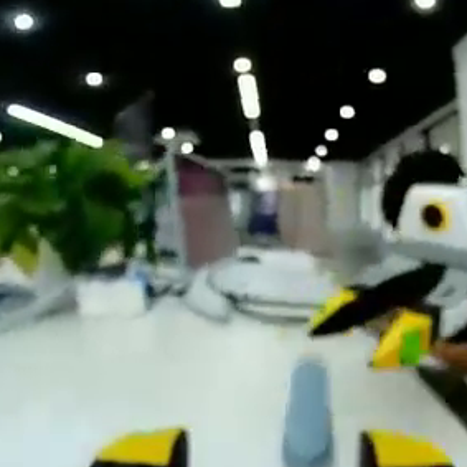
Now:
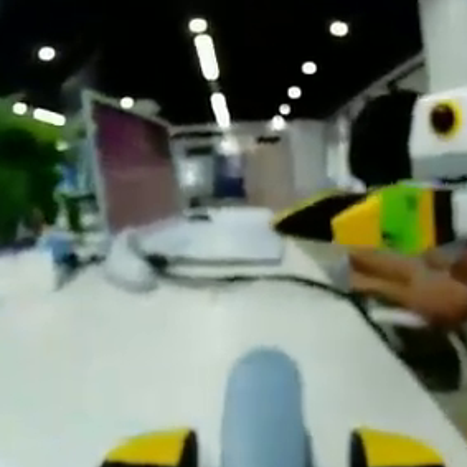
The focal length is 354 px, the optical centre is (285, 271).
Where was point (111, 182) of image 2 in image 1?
[188, 227]
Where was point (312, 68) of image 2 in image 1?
[350, 112]
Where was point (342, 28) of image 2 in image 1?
[380, 76]
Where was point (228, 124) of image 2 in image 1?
[265, 162]
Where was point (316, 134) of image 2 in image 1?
[350, 176]
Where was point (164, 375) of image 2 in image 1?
[264, 382]
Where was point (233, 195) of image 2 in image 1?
[266, 231]
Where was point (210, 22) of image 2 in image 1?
[254, 62]
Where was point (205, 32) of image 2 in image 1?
[249, 71]
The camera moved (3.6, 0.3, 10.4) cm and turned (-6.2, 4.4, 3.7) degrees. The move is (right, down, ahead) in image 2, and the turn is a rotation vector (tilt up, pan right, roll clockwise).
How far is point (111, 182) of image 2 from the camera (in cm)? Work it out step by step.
Match in image 1: (188, 227)
Lens distortion: too large to triangulate
Depth ≈ 47.3 cm
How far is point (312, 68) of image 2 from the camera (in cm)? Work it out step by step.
Match in image 1: (350, 112)
Lens distortion: too large to triangulate
Depth ≈ 466.8 cm
